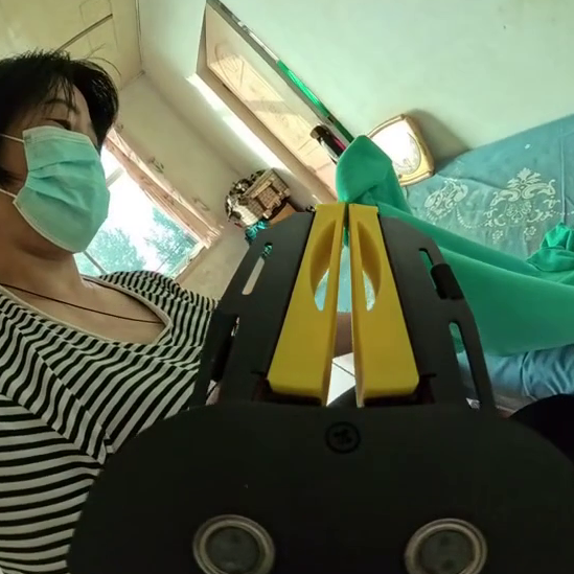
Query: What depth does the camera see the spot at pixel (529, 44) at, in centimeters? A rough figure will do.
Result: about 52 centimeters
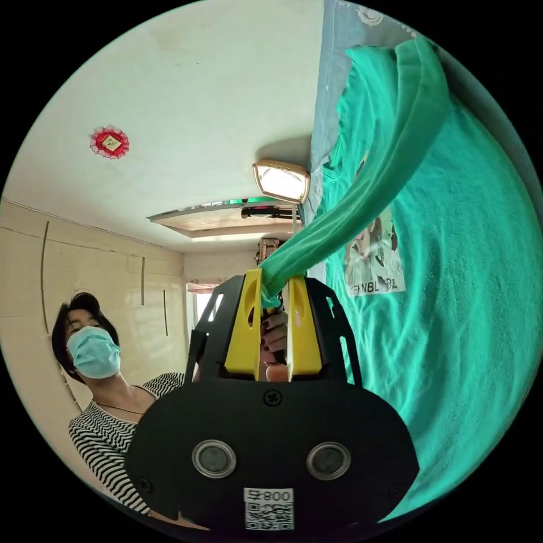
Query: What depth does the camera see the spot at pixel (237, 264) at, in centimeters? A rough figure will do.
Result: about 340 centimeters
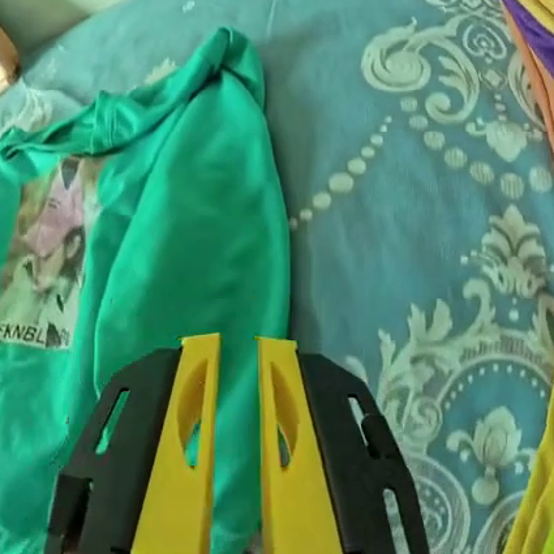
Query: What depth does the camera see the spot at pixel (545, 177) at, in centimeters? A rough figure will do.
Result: about 24 centimeters
